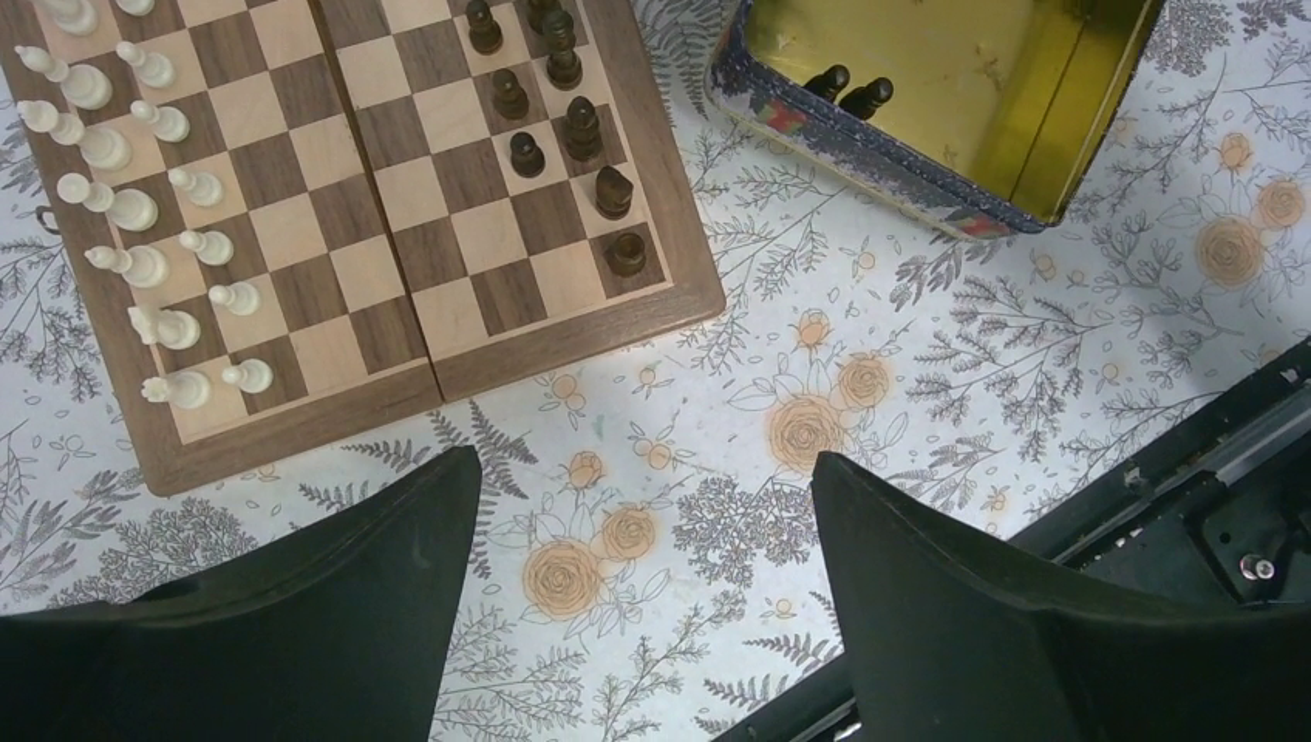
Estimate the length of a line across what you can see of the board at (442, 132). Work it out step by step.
Real size: about 28.8 cm
Edge pixels: (69, 255), (646, 65)
Apparent size = sqrt((646 - 69)^2 + (255 - 65)^2) = 607 px
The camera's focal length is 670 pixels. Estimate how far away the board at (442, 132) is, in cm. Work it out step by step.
Distance from the camera = focal length * real size / apparent size = 670 * 28.8 / 607 = 31.8 cm
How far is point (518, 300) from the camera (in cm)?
31.8
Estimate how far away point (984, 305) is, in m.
0.358
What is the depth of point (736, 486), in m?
0.347
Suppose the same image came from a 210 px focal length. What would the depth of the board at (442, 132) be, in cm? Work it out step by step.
Distance from the camera = focal length * real size / apparent size = 210 * 28.8 / 607 = 10.0 cm
